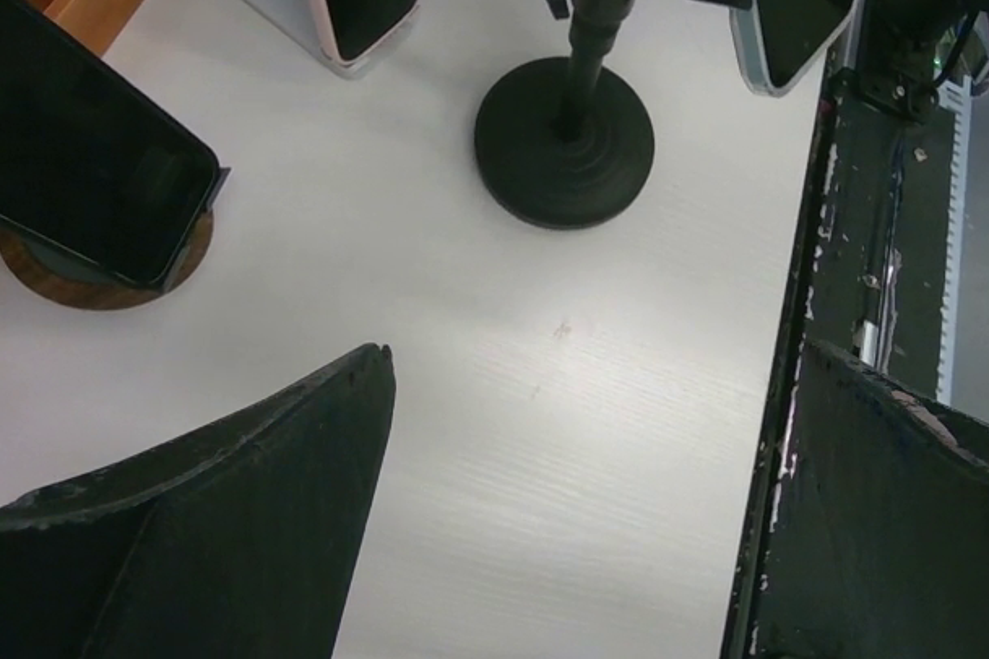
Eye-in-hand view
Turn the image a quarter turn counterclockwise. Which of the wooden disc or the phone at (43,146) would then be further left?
the phone

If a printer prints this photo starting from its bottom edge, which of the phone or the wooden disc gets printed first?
the wooden disc

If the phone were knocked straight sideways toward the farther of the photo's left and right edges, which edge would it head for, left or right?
right

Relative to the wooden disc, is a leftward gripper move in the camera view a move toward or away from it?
toward

